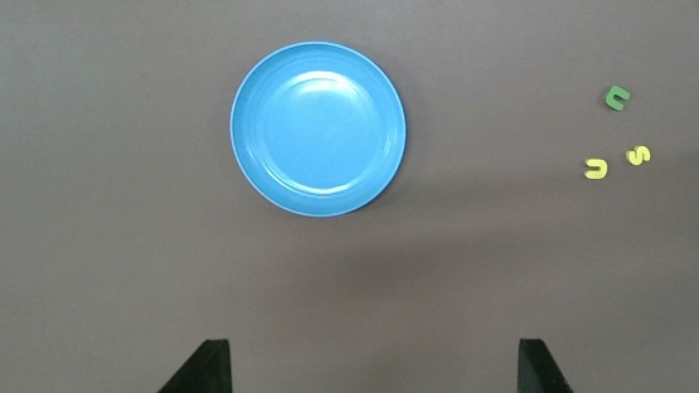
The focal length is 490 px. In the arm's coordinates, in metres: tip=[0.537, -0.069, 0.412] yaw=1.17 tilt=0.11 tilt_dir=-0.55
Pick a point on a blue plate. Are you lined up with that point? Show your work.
Blue plate: pixel (318, 129)
Where the gripper would land: (403, 151)
Gap right in the picture: about -0.099 m
Gap up in the picture: about 0.026 m
Picture right, in the arm's axes = (cos(yaw), sin(yaw)) = (cos(1.17), sin(1.17)) = (0.390, 0.921)
Picture up, in the arm's axes = (-sin(yaw), cos(yaw)) = (-0.921, 0.390)
Move = gap right * picture right + gap up * picture up = -0.099 * (0.390, 0.921) + 0.026 * (-0.921, 0.390) = (-0.063, -0.081) m
New position = tip + move = (0.537, -0.069) + (-0.063, -0.081) = (0.474, -0.150) m
Distance to move = sqrt((-0.063)^2 + (-0.081)^2) = 0.103 m
Lined up (within 0.02 m)? 0.103 >= 0.02, so no
